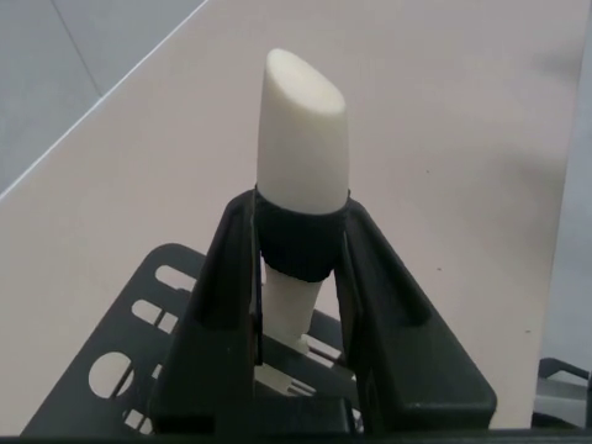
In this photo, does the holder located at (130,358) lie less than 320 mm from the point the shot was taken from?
Yep.
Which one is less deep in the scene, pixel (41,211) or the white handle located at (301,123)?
The white handle located at (301,123).
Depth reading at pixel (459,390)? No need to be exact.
62 mm.
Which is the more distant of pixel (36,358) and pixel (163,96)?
Pixel (163,96).
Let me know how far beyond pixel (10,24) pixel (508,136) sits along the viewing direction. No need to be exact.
115 mm.
